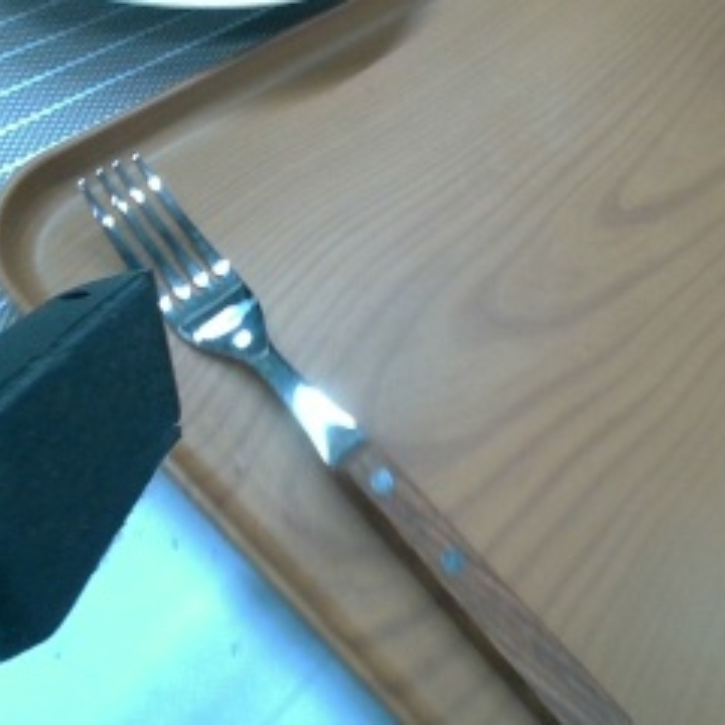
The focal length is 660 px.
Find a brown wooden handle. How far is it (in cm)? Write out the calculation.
Location: (554, 681)
Edges: (456, 618), (501, 577)
Size in the image = √((501 - 456)² + (618 - 577)²) = 61 px
Actual size ≈ 1.6 cm
Distance = focal length × actual size / size in the image = 660 × 1.6 / 61 = 17.3 cm
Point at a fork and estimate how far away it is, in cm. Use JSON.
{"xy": [209, 306], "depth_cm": 18.6}
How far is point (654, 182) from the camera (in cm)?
24.8
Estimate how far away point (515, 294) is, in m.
0.21
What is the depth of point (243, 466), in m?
0.17
